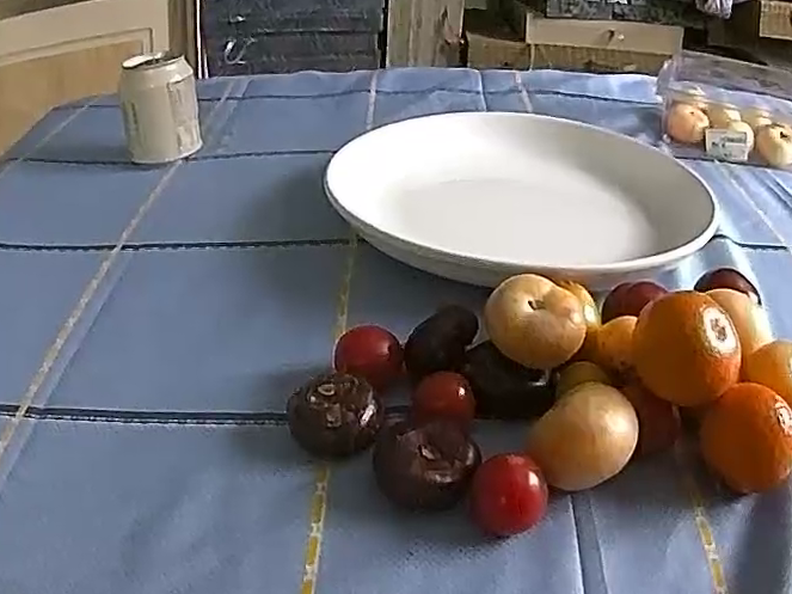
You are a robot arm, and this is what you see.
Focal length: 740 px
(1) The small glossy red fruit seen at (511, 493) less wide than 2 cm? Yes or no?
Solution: No.
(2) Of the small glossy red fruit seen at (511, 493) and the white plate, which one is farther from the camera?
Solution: The white plate.
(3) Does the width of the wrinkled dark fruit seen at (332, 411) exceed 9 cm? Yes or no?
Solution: No.
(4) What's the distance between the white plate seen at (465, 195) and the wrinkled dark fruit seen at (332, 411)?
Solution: 26.2 cm.
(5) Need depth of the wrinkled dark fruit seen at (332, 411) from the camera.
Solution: 30.8 cm.
